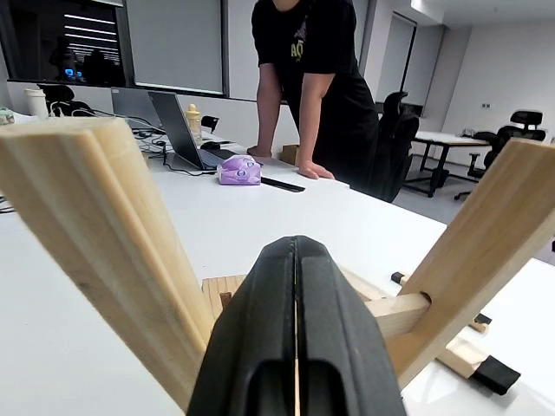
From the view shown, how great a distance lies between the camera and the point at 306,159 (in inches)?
37.60

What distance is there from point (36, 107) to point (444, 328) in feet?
5.848

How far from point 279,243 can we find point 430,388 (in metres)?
0.259

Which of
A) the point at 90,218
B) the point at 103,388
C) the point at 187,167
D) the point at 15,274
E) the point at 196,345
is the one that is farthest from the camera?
the point at 187,167

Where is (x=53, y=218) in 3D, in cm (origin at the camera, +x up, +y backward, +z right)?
(0.2, -7.1, -6.3)

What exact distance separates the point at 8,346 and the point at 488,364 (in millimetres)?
466

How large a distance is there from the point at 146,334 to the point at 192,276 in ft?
0.082

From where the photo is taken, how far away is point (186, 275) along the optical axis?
9.8cm

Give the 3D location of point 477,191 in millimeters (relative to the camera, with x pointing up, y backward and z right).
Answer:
(18, -139, 100)

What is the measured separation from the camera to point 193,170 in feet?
2.854

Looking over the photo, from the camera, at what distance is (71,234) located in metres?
0.073

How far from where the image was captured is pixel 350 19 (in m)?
0.870

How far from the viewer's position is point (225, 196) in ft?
2.246

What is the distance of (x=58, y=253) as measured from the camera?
0.077 m

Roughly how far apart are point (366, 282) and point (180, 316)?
313 mm

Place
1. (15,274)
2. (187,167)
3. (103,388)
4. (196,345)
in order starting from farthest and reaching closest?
(187,167) → (15,274) → (103,388) → (196,345)

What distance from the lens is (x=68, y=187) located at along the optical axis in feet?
0.220

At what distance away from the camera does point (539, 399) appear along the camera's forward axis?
9.70 inches

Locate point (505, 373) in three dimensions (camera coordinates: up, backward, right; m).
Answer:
(-0.142, -0.250, 0.209)

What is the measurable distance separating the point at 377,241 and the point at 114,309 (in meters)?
0.499

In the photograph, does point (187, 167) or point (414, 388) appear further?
point (187, 167)

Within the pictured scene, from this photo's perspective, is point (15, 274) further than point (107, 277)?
Yes

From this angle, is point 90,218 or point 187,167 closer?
point 90,218
